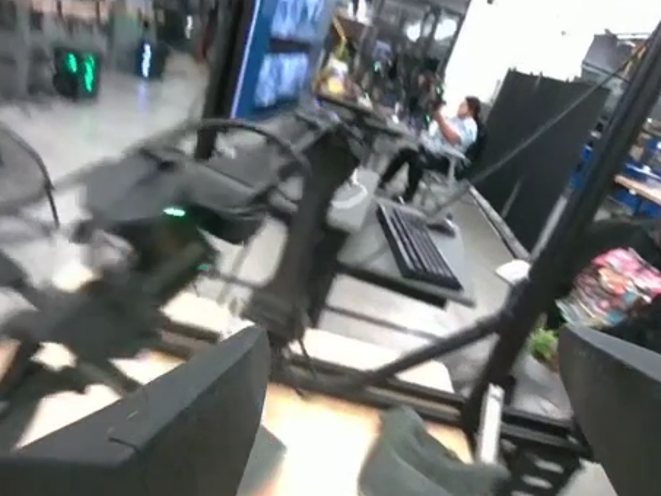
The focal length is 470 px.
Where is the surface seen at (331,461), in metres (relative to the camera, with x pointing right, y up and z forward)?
(0.003, -0.305, 0.668)

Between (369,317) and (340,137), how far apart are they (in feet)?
7.269

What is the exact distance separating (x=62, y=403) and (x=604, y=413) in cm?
69.2

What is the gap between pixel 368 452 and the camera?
2.282 feet

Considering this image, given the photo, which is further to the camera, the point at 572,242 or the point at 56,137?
the point at 56,137

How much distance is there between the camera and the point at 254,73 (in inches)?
44.04

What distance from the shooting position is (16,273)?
0.356 metres

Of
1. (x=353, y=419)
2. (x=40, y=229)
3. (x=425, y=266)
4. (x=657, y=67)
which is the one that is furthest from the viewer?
(x=40, y=229)

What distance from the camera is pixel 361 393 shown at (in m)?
0.799

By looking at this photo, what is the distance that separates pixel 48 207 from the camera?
281.6 centimetres

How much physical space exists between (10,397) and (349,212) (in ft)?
3.098

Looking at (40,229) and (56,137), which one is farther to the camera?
(56,137)

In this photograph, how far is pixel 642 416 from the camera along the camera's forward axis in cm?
7.4

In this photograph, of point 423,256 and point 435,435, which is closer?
point 435,435

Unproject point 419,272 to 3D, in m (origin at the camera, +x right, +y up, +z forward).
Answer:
(0.222, -0.060, 1.159)

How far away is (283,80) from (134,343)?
110.2cm

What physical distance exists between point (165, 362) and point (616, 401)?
751 mm

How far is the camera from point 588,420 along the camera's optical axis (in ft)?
0.295

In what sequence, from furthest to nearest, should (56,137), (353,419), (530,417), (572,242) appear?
(56,137) > (530,417) > (353,419) > (572,242)

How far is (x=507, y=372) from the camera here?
2.494 feet

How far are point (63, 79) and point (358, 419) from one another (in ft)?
16.948

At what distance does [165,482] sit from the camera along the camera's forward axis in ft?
0.212

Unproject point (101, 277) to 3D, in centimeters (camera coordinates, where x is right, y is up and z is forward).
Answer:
(-17.7, -2.4, 37.9)
